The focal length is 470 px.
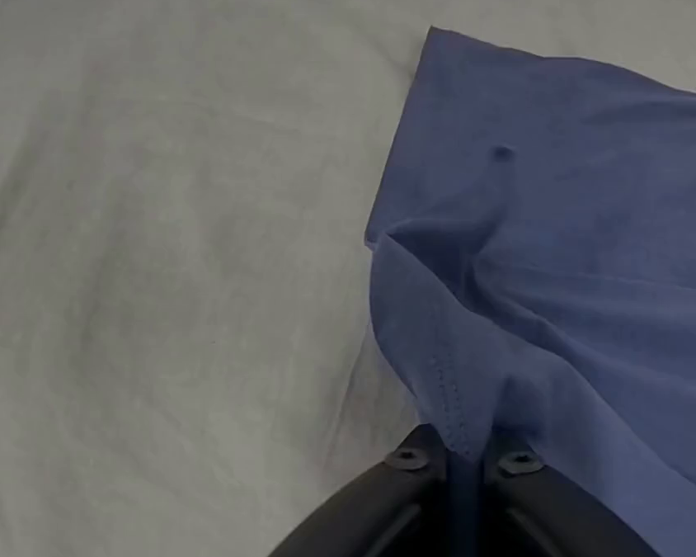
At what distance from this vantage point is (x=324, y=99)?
28.4cm

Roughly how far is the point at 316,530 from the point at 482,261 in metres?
0.161

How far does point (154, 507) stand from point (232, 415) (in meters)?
0.053

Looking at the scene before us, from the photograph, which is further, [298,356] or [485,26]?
[485,26]

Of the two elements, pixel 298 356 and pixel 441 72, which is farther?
pixel 441 72

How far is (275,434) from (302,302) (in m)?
0.060

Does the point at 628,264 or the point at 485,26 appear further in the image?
the point at 485,26

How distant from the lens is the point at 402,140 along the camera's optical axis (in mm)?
259

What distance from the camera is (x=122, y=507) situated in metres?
0.174

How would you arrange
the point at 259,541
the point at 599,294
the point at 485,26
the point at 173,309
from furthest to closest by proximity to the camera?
the point at 485,26 > the point at 173,309 > the point at 599,294 > the point at 259,541

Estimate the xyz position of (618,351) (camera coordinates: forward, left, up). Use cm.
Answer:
(18.0, -11.6, -3.5)

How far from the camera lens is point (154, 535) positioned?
16.8 cm

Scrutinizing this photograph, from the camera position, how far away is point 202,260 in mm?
232

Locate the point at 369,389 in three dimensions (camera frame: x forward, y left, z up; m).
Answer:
(0.192, -0.008, -0.045)

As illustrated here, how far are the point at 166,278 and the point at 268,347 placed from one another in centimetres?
6.7

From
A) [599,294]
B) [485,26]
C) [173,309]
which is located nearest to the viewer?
[599,294]

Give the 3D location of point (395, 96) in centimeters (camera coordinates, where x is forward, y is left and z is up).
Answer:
(28.1, -2.7, 11.5)

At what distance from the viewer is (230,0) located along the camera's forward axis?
1.211 ft

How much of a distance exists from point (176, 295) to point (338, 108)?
14.7 centimetres

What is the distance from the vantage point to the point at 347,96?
0.285m

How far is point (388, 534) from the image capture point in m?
0.072

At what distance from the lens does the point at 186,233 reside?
9.49 inches

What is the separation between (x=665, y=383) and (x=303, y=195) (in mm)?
199
